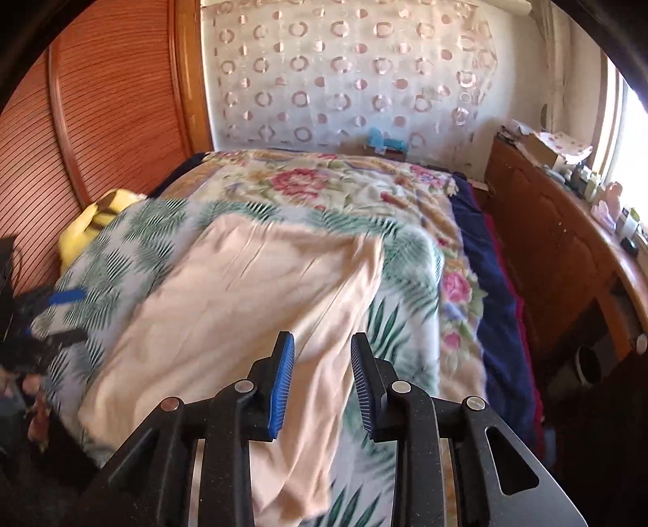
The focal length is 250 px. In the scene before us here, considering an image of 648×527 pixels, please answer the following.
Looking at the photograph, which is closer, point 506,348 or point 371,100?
point 506,348

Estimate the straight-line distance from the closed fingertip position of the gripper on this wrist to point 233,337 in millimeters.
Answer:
111

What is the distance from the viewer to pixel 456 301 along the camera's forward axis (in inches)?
22.64

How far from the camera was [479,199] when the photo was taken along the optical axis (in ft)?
5.235

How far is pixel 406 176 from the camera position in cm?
106.8

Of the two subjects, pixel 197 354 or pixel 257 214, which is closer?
pixel 197 354

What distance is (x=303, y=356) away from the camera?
18.6cm

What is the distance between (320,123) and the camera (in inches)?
65.79

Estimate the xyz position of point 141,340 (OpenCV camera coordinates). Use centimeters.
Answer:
(-17.9, 6.2, 19.7)

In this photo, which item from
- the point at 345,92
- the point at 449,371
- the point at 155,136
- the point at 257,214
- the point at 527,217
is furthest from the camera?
the point at 345,92

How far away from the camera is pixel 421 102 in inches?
54.17

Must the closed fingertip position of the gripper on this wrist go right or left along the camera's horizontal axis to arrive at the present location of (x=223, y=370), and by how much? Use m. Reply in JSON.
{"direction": "left", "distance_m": 0.081}

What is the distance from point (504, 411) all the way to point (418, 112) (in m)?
1.865

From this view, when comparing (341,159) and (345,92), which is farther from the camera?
(345,92)

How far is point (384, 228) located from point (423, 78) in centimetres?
172.3

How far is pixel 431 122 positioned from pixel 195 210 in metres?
1.806

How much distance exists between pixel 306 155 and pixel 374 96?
0.866m

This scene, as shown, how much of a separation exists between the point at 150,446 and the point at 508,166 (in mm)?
1978

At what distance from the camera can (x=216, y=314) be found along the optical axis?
0.222 meters

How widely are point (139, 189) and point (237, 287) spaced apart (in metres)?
1.029

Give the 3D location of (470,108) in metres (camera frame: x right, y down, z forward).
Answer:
(1.084, -1.235, 1.267)

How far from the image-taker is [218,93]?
156.1cm

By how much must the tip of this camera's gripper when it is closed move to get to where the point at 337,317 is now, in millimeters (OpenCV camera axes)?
(13, -2, 88)

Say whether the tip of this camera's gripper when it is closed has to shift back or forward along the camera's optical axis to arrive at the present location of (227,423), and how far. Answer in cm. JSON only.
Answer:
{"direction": "back", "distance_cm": 7.1}

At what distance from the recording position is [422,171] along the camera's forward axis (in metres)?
1.114

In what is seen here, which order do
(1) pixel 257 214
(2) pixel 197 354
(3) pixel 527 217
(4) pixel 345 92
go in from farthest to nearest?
(4) pixel 345 92, (3) pixel 527 217, (1) pixel 257 214, (2) pixel 197 354

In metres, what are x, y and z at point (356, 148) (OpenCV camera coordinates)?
(0.276, -1.016, 1.765)
